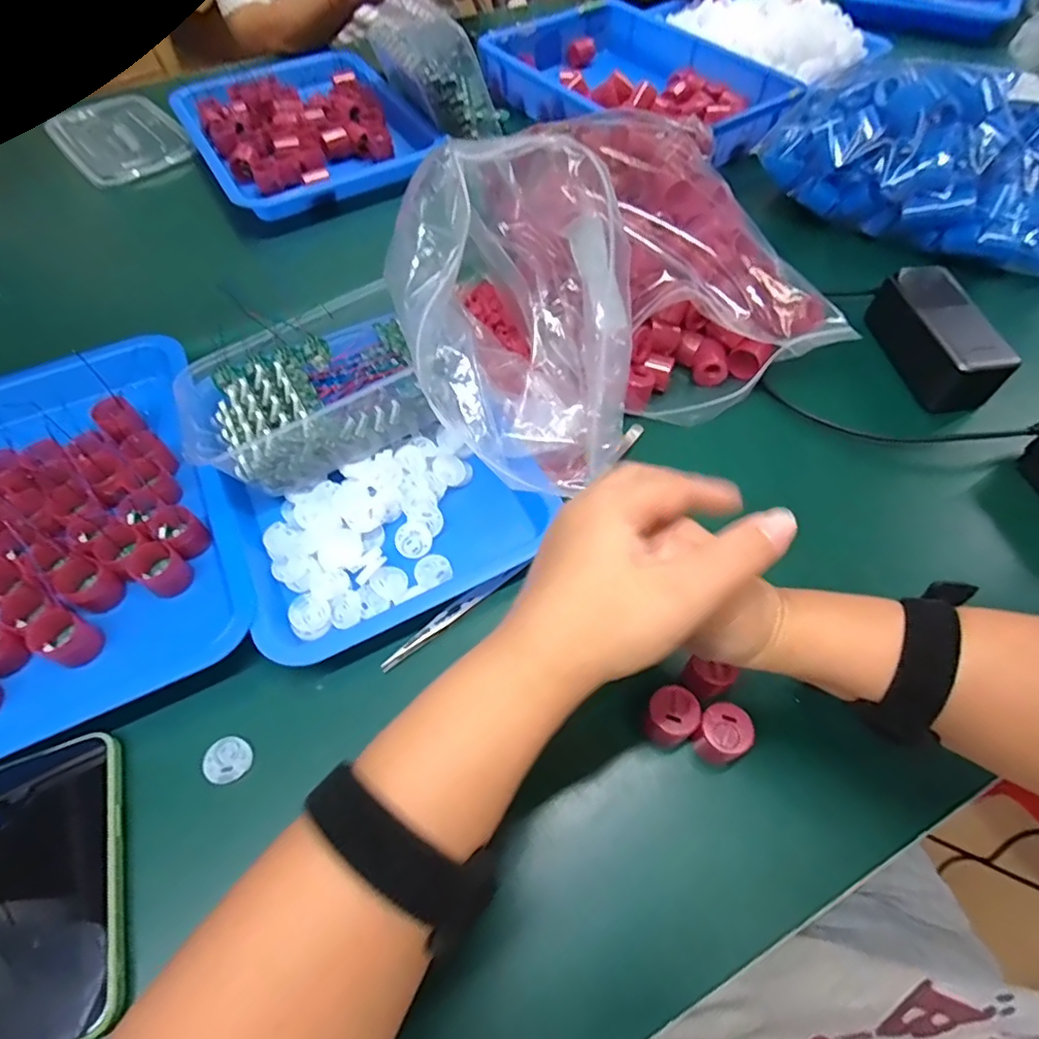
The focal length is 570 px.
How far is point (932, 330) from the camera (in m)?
0.476
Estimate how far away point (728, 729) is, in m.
0.328
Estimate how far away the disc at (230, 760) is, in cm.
34.4
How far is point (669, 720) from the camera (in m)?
0.332
